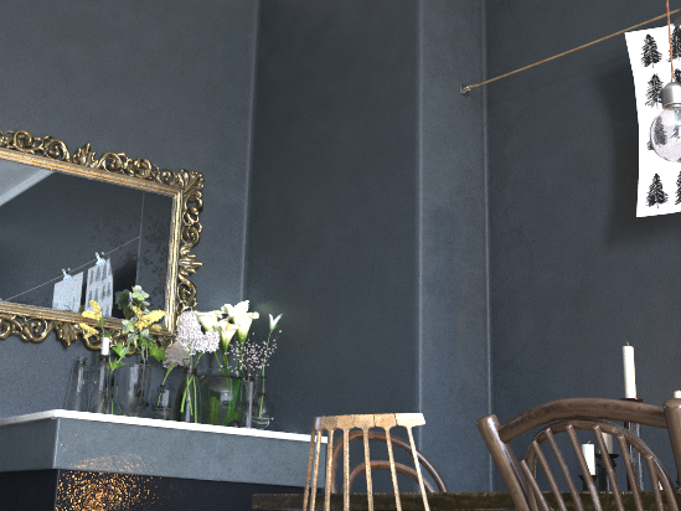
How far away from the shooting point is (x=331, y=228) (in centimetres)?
403

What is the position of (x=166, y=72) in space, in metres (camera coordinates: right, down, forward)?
(-0.71, -0.75, 4.44)

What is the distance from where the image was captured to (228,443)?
3.62 m

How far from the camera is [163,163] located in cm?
435

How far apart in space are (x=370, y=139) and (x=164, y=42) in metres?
1.09

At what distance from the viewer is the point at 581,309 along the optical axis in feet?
11.2

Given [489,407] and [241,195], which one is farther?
[241,195]

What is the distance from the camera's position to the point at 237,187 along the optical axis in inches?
179

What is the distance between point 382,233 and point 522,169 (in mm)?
515

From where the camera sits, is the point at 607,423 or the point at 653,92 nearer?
the point at 607,423

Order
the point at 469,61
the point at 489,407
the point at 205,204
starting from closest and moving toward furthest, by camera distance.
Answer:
1. the point at 489,407
2. the point at 469,61
3. the point at 205,204

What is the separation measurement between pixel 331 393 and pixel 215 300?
76 centimetres

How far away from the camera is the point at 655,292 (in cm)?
319

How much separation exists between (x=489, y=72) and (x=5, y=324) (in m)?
1.93

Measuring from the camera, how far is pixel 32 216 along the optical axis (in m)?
3.96

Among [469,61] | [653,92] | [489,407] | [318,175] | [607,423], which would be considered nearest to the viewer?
[607,423]

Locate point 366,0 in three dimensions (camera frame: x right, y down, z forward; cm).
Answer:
(10, -96, 409)

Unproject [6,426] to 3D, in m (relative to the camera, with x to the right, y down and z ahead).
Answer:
(-1.11, 0.57, 3.63)

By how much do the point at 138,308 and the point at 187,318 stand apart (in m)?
0.35

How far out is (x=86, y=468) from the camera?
3.31 metres

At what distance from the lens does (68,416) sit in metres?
3.29

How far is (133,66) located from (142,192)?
53cm
